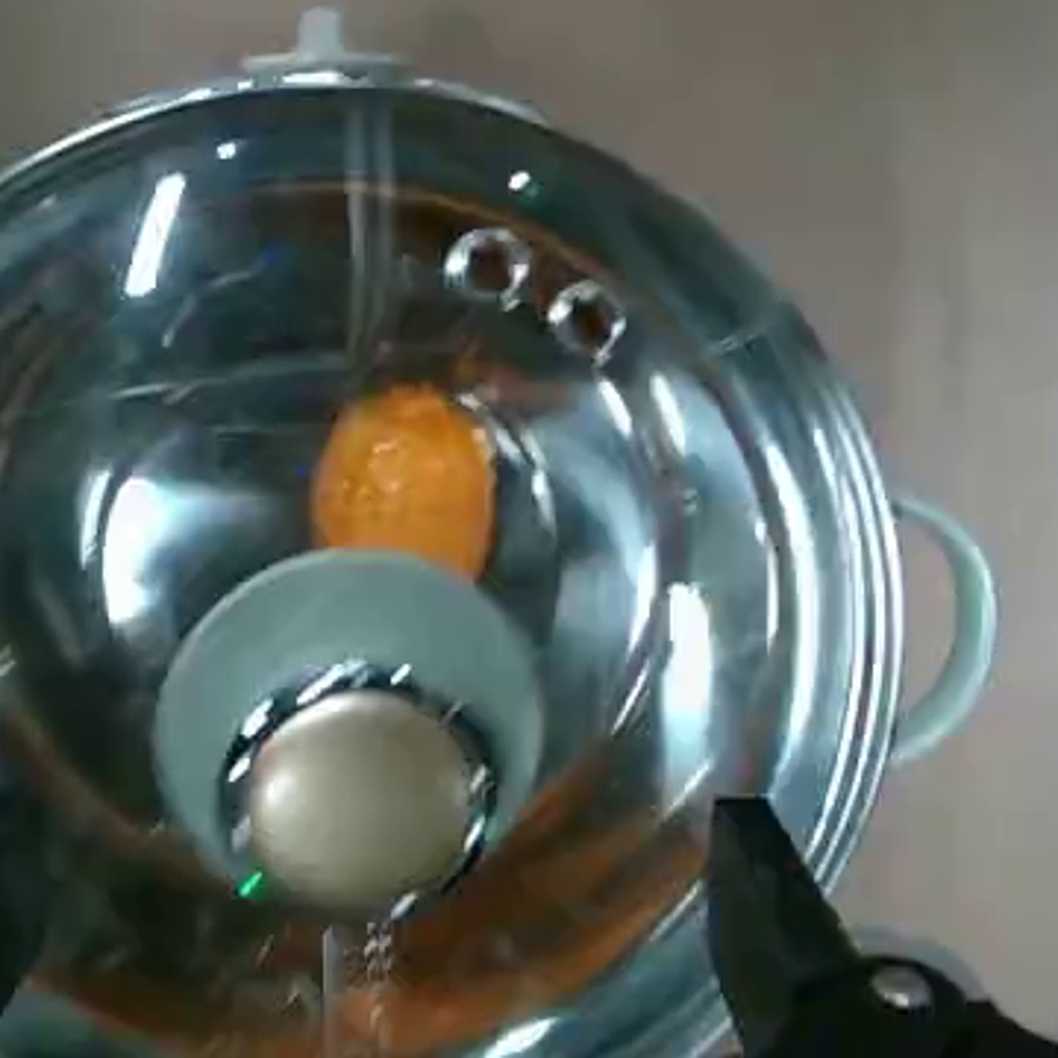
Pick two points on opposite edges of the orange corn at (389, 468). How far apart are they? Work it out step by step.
True size ~ 4.5 cm
Edge pixels: (322, 453), (494, 492)
Size in pixels = sqrt((494 - 322)**2 + (492 - 453)**2) = 176 px
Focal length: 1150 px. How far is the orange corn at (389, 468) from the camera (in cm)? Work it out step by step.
Depth = focal length * true size / size in pixels = 1150 * 4.5 / 176 = 29.4 cm
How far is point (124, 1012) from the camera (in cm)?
26.5
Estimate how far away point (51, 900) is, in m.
0.269
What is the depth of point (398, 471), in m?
0.282
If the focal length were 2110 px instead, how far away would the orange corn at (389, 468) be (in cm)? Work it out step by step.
Depth = focal length * true size / size in pixels = 2110 * 4.5 / 176 = 53.9 cm
